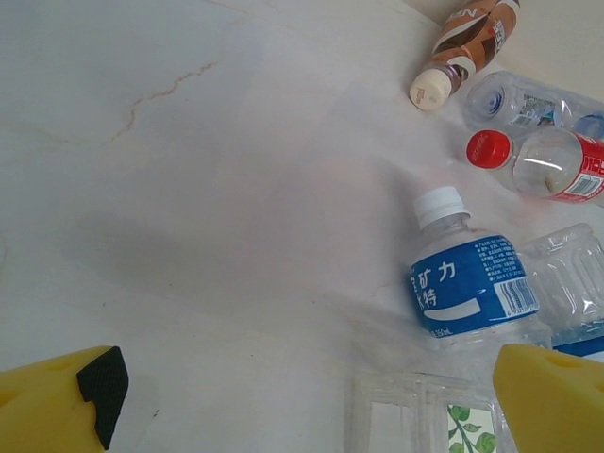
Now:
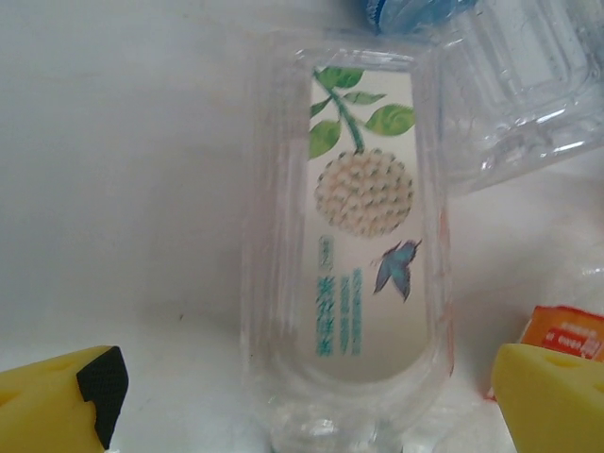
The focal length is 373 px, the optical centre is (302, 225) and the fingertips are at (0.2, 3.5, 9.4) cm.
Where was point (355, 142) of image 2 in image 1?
out of view
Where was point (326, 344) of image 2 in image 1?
out of view
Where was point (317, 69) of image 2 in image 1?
[449, 406]
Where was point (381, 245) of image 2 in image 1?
out of view
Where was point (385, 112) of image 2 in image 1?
[483, 438]
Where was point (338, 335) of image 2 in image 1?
out of view
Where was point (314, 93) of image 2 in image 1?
[449, 423]
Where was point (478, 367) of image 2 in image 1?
out of view
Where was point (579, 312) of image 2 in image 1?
out of view
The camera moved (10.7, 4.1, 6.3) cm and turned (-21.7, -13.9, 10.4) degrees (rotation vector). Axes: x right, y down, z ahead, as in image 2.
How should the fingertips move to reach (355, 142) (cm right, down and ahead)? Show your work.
In image 1: out of view, so can't triangulate
Estimated depth ≈ 9.1 cm
Right of the camera = (x − centre x) × depth / focal length = (355 − 302) × 9.1 / 373 = 1.3 cm
Down from the camera = (y − centre y) × depth / focal length = (142 − 225) × 9.1 / 373 = -2.0 cm
Offset = (right, down, depth) − fingertips = (1.3, -2.0, 9.1) − (0.2, 3.5, 9.4) = (1.1, -5.5, -0.3) cm
Between the fingers? no
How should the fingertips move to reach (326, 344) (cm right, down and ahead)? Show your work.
In image 1: out of view, so can't triangulate
Estimated depth ≈ 8.7 cm
Right of the camera = (x − centre x) × depth / focal length = (326 − 302) × 8.7 / 373 = 0.6 cm
Down from the camera = (y − centre y) × depth / focal length = (344 − 225) × 8.7 / 373 = 2.8 cm
Offset = (right, down, depth) − fingertips = (0.6, 2.8, 8.7) − (0.2, 3.5, 9.4) = (0.4, -0.7, -0.7) cm
Between the fingers? yes
